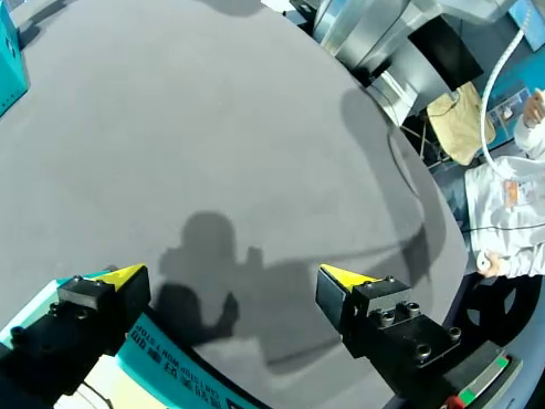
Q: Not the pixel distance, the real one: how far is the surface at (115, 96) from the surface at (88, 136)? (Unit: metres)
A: Roughly 0.083 metres
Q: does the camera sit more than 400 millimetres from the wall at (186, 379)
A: No
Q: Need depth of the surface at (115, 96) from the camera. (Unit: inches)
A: Roughly 11.6 inches
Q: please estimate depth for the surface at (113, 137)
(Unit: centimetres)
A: Roughly 28.5 centimetres
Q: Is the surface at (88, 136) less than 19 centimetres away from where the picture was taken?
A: No
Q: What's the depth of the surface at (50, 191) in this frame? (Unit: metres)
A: Roughly 0.234 metres
